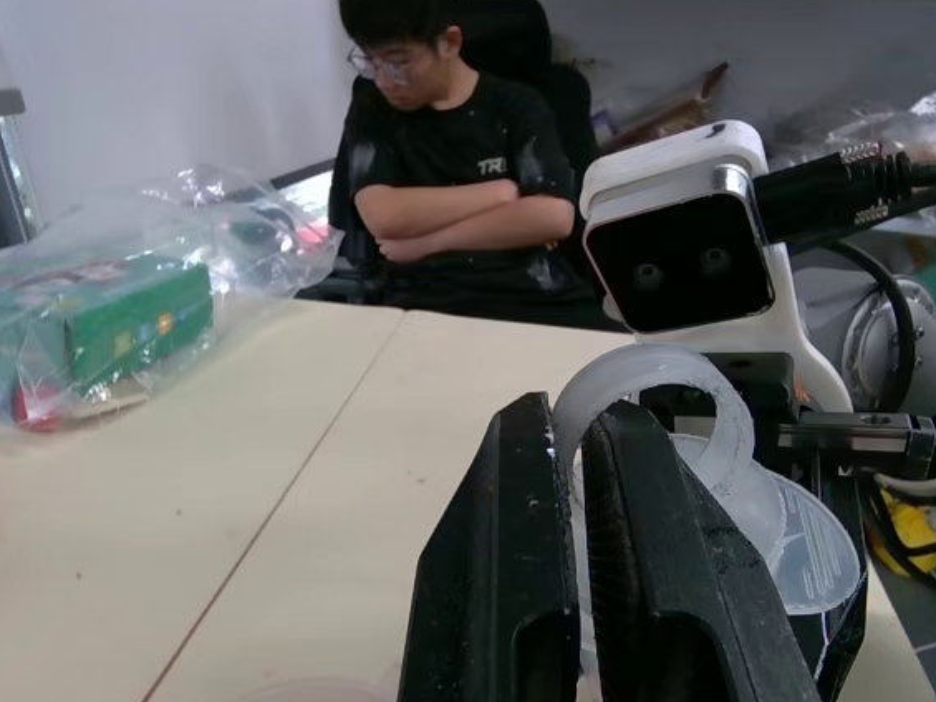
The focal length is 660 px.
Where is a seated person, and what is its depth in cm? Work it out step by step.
Location: (449, 163)
Endpoints: (351, 183), (554, 126)
Size in the image = √((554 − 351)² + (183 − 126)²) = 211 px
True size ≈ 35.7 cm
Depth = focal length × true size ÷ size in the image = 660 × 35.7 ÷ 211 = 111.7 cm
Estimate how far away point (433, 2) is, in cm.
92.7
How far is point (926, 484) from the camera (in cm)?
29.1
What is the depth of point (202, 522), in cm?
40.0
